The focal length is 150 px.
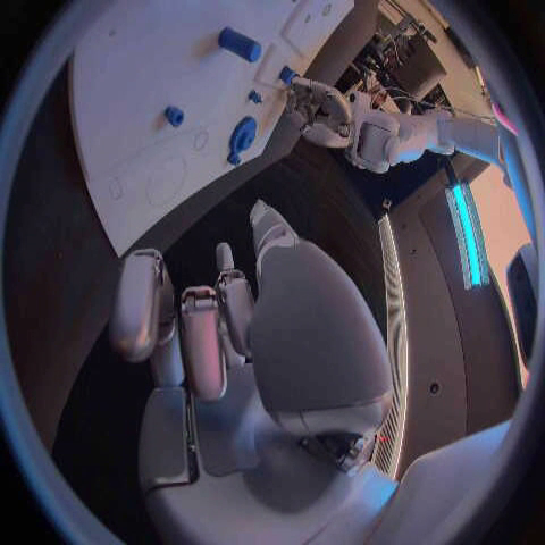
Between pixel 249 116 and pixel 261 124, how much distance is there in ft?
0.23

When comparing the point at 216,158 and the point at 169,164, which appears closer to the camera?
the point at 169,164

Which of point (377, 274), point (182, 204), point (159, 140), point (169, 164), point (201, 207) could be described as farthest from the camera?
point (377, 274)

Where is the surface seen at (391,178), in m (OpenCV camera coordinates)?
(1.985, -1.206, 1.811)

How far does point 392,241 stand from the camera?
5.644ft

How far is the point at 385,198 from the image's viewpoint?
1.97 m

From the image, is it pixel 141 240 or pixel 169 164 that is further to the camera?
pixel 141 240

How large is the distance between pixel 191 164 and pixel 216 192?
0.16m

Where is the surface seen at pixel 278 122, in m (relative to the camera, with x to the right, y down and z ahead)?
(0.028, -0.318, 0.329)

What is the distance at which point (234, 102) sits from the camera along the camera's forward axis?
0.526 ft

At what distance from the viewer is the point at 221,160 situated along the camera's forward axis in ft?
0.82

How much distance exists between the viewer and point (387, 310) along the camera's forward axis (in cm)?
125.9

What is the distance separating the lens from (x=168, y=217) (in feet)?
0.74

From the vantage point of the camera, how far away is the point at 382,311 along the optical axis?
4.074 feet

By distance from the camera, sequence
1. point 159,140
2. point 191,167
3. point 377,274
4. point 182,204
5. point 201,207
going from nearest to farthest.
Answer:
point 159,140 → point 191,167 → point 182,204 → point 201,207 → point 377,274

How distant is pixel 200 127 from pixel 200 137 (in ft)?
0.05

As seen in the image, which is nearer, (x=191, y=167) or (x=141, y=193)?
(x=141, y=193)

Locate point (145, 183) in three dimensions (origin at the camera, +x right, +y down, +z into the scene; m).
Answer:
(-0.135, -0.079, 0.126)

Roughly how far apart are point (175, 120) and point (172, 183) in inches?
3.85

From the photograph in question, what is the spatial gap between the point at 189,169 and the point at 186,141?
1.82 inches

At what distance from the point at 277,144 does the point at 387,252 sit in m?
2.00

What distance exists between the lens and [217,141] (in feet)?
0.64

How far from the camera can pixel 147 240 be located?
20.2cm
